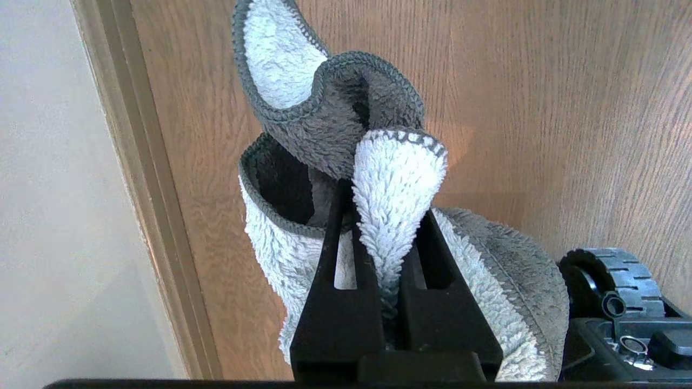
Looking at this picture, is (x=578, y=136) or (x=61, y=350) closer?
(x=61, y=350)

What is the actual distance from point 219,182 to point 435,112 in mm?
308

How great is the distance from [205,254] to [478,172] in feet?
1.401

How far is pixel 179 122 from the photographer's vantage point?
0.454m

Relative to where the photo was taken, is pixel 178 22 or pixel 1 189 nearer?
pixel 1 189

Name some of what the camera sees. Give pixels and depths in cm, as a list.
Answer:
- wooden skirting board [145, 189]: 44.8 cm
- plain pale wall [53, 189]: 33.1 cm

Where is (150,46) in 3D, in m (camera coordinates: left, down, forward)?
(0.231, -0.181, 0.410)

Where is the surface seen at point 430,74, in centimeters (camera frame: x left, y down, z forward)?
(-10.1, -15.1, 42.5)

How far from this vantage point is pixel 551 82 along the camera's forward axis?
16.80 inches

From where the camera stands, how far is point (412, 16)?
398 millimetres

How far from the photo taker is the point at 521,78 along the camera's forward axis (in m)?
0.425

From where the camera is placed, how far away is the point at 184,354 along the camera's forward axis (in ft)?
1.826

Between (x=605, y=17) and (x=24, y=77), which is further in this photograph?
(x=605, y=17)

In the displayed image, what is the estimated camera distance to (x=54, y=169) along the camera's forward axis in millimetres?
330

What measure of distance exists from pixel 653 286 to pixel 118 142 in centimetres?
65.7

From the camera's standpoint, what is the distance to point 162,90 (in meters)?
0.434

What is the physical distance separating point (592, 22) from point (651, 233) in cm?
32.5

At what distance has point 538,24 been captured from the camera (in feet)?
1.312
